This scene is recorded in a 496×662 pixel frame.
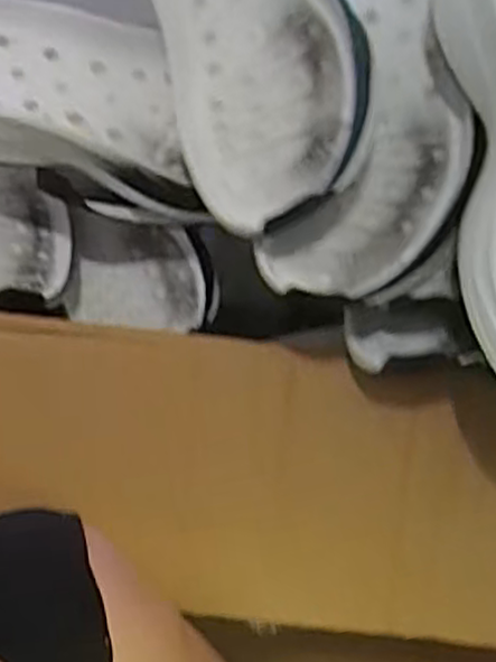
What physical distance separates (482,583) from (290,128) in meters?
0.295

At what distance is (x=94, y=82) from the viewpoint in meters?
0.548

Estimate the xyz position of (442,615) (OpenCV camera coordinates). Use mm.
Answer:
(123, 179, 497)

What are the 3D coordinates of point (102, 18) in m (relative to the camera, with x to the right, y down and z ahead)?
(-0.092, -0.191, 0.537)

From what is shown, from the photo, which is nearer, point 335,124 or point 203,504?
point 335,124

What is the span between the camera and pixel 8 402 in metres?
0.513

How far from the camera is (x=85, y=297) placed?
2.050 feet

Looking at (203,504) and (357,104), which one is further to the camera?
(203,504)

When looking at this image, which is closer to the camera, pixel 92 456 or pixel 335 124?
pixel 335 124

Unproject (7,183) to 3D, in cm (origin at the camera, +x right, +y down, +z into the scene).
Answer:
(-18.1, -10.8, 62.3)

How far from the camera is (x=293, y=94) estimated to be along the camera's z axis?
49.2 centimetres

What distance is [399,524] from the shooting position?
1.656 ft

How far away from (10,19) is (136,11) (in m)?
0.078

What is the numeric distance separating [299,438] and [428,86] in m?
0.224

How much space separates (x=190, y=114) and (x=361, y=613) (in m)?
0.329

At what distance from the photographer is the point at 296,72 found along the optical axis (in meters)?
0.499

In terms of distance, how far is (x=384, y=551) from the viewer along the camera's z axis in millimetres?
506

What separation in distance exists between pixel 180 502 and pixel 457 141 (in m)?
0.272

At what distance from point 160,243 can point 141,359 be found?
14.3 centimetres

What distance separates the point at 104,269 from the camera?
2.054 feet

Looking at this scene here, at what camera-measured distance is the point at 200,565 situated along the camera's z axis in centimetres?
51.6
